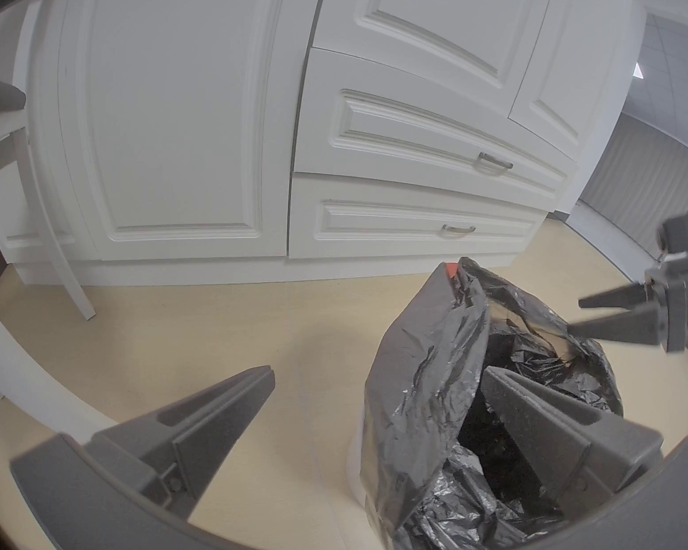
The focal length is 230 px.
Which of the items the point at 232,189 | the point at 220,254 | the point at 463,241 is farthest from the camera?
the point at 463,241

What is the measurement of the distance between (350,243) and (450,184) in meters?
0.243

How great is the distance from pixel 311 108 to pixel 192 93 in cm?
16.9

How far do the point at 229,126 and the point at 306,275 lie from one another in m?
0.336

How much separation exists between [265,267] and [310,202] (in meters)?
0.179

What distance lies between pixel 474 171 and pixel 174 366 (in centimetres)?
67.9

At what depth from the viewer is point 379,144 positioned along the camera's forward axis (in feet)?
1.096

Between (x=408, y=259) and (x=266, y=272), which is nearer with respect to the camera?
(x=266, y=272)

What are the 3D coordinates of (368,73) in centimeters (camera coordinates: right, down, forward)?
(2.6, -28.1, 25.0)

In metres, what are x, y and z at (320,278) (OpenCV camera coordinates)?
(-0.055, 0.009, 0.544)

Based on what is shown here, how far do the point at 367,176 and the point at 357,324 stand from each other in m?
0.292

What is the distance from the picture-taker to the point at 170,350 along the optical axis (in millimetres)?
359

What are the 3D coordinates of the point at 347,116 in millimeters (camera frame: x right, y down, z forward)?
(-1, -232, 292)

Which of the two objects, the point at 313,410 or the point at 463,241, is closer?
the point at 313,410

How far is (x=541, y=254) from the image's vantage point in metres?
0.909

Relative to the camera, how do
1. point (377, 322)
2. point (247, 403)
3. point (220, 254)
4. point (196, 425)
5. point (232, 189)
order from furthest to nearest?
point (377, 322) > point (220, 254) > point (232, 189) > point (247, 403) > point (196, 425)

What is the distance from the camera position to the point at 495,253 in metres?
0.654

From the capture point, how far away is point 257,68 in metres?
0.227

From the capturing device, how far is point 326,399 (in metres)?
0.356

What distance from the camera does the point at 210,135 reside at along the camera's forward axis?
0.903 ft

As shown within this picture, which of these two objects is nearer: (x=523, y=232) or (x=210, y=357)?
(x=210, y=357)

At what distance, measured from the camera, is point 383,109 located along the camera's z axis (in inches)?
11.54

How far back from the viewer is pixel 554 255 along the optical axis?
946 millimetres
